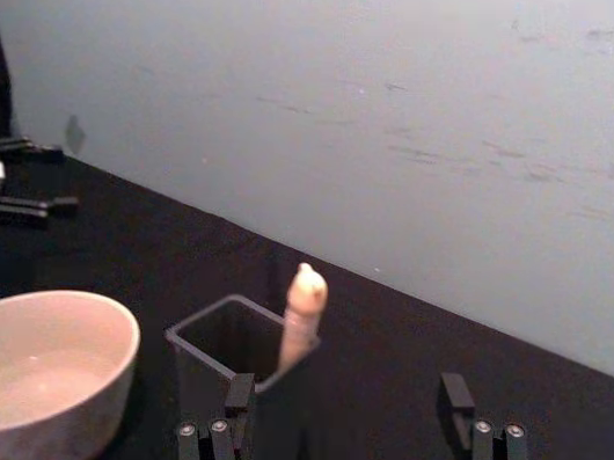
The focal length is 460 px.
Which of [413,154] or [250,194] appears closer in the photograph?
[413,154]

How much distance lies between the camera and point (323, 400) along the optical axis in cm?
36.2

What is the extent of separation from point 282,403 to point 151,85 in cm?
58.3

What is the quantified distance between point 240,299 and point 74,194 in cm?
55.5

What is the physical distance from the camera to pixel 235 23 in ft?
1.820

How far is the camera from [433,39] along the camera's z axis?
0.424 meters

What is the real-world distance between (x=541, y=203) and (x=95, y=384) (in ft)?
1.324

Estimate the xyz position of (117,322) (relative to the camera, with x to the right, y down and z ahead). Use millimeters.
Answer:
(-137, 67, 333)

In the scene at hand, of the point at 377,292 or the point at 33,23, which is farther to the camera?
the point at 33,23

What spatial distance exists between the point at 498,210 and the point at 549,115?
0.097 metres

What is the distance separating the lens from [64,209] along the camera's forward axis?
1.319ft

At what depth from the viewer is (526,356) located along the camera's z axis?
0.423m

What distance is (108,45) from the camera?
708mm

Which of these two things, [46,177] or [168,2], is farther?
[46,177]

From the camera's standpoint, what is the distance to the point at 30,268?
0.506 meters

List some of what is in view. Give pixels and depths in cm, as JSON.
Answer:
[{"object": "handle", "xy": [302, 319], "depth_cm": 21.4}, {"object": "holder", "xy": [219, 349], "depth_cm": 26.4}, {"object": "cup", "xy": [64, 430], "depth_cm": 25.4}]

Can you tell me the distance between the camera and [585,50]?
1.171 feet

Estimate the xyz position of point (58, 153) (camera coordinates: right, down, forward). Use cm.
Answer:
(-23.9, -7.3, 44.9)
